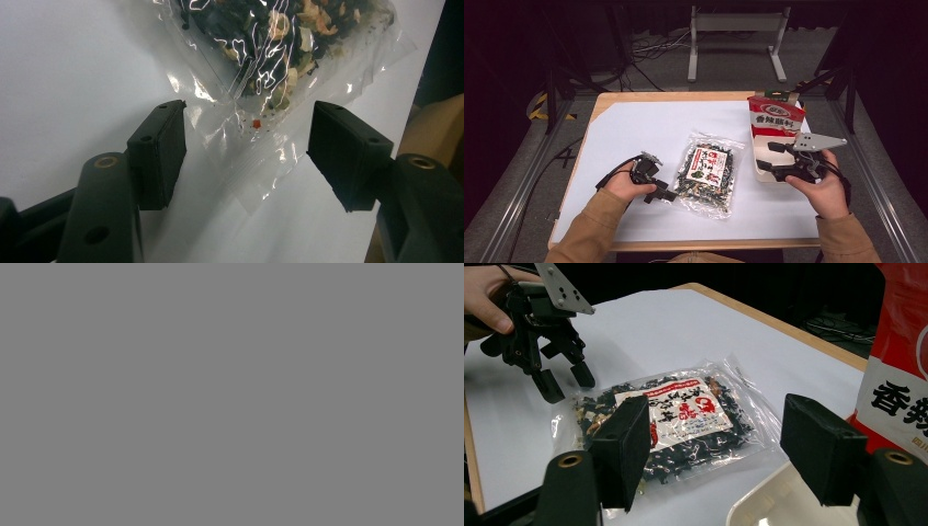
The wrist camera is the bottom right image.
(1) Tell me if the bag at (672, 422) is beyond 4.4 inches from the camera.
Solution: Yes.
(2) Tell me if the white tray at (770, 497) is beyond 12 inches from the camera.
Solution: No.
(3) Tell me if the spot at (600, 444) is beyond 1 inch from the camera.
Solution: Yes.
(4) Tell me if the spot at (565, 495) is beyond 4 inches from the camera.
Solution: No.
